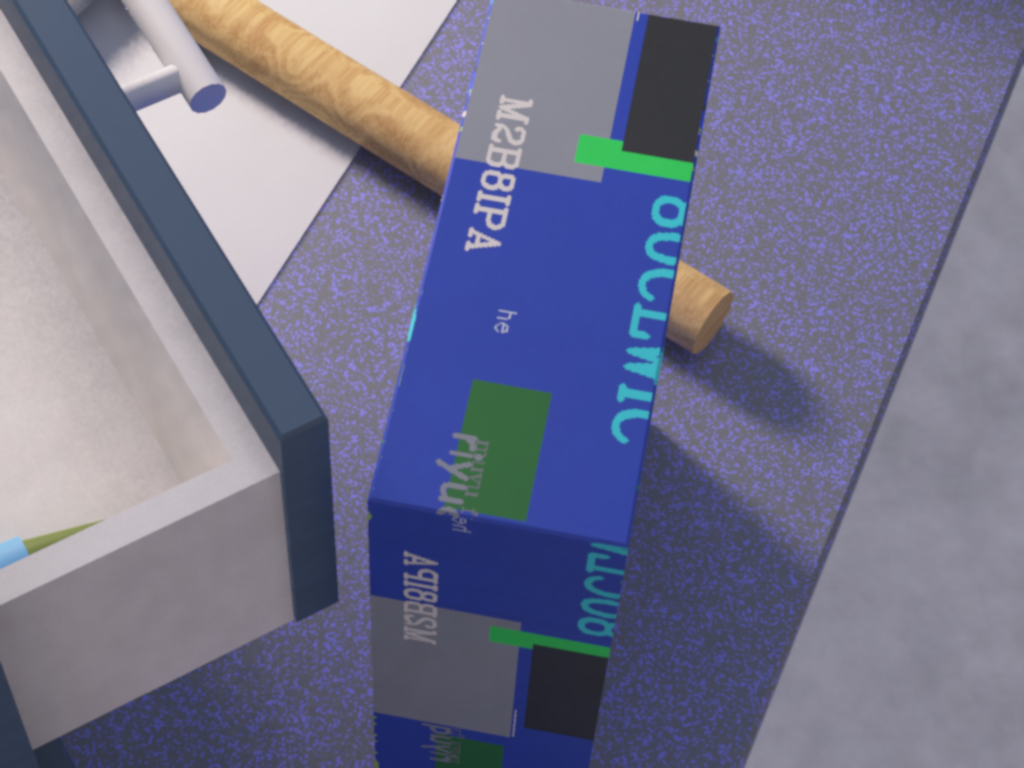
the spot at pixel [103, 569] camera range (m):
0.514
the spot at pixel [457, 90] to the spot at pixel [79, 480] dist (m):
0.294
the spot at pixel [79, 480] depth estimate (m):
0.604
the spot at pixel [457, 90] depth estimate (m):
0.848
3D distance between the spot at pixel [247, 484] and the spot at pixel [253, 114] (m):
0.341
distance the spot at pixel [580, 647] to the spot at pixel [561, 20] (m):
0.163
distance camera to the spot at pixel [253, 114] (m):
0.837
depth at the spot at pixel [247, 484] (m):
0.520
